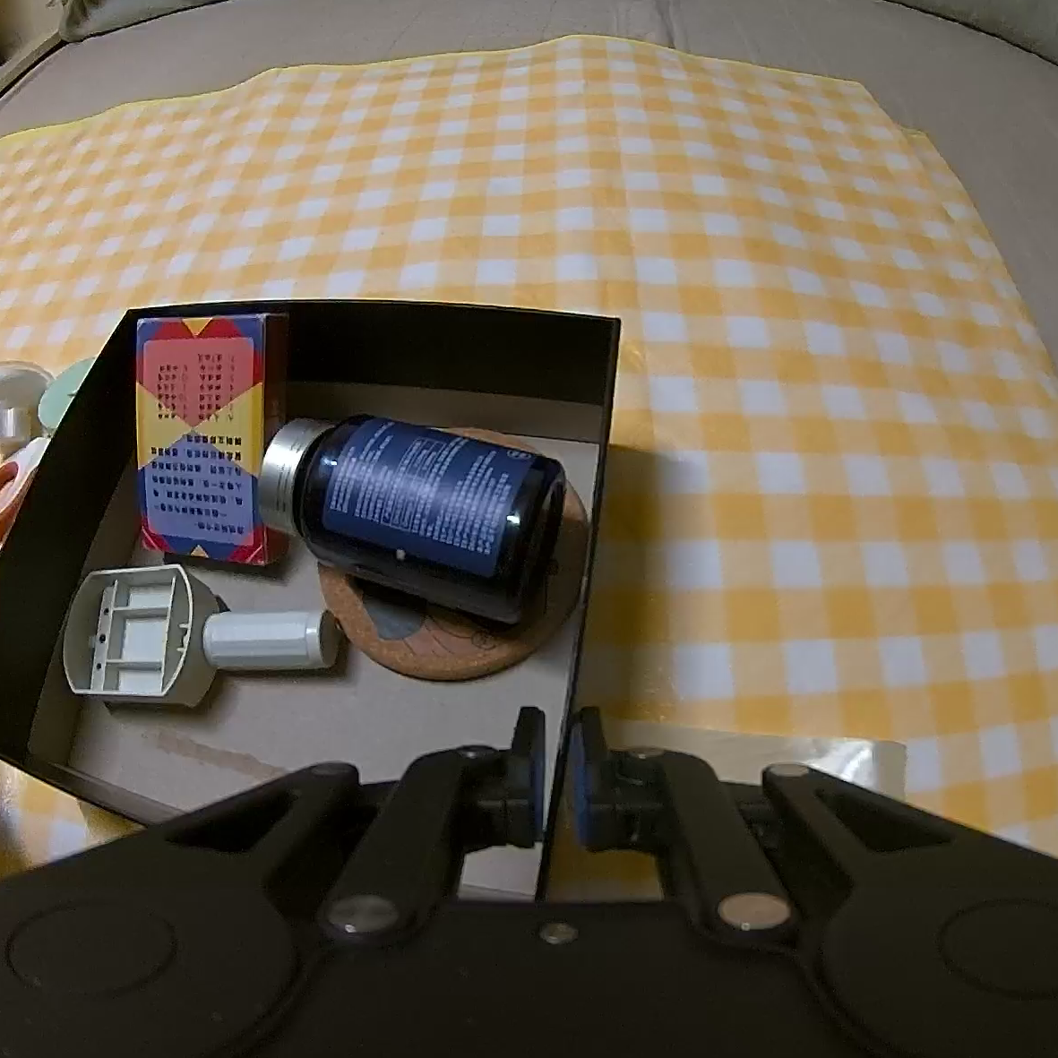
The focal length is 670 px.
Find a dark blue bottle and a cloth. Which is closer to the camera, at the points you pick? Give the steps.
Dark blue bottle: at (423, 508), depth: about 18.1 cm
Cloth: at (818, 292), depth: about 30.4 cm
Depths: 18.1 < 30.4
Closer to the camera: dark blue bottle
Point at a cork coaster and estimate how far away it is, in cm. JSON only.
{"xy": [451, 641], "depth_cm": 21.6}
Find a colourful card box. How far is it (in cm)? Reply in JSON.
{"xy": [200, 435], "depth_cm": 20.9}
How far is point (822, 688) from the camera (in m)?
0.219
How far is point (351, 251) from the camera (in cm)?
31.8
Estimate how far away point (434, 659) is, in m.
0.214
